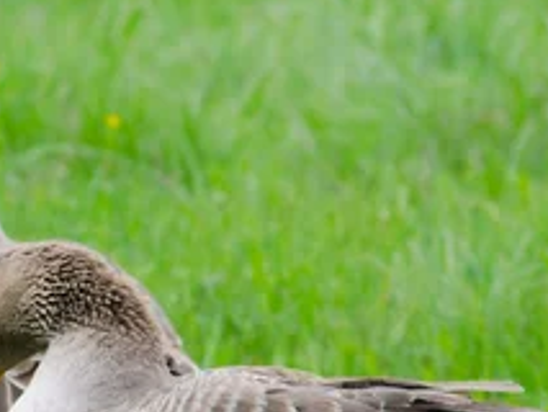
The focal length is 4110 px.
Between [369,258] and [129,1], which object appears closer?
[369,258]

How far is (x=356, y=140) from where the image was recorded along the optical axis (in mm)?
20767

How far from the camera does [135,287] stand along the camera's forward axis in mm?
11046

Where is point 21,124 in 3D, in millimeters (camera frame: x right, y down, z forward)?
(-1261, -406, 20541)

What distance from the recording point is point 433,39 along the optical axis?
22.6 metres

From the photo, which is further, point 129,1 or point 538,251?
point 129,1

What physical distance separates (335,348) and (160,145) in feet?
15.5

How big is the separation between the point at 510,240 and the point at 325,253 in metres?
0.80

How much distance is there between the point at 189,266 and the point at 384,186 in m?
2.54

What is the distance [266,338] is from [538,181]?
402cm

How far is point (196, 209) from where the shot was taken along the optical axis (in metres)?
18.5

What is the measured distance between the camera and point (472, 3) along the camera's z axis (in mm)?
24056

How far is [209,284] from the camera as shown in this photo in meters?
16.6

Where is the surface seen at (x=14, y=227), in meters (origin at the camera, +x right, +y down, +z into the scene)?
(-1.12, 0.09, 17.75)

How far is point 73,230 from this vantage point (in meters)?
17.8

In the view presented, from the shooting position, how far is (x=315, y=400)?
412 inches

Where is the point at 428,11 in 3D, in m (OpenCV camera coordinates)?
(0.85, -1.08, 22.83)

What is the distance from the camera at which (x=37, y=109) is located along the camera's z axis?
2072 cm

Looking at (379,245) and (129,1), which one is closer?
(379,245)

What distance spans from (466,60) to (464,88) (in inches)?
40.9

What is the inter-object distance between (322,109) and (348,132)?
0.54m
